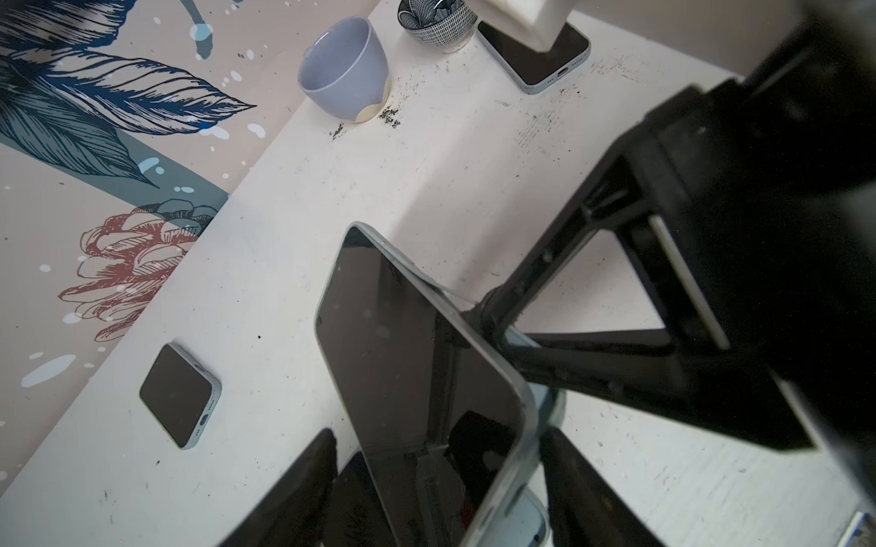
**Question:** Is the separation between the cup located at column 360, row 80 and the tool tip below 90 centimetres? True or false?
**Answer:** True.

**Question:** Distance from the end of the fingers to the phone located at column 180, row 390, please. Roughly is fine.
**Answer:** 44 centimetres.

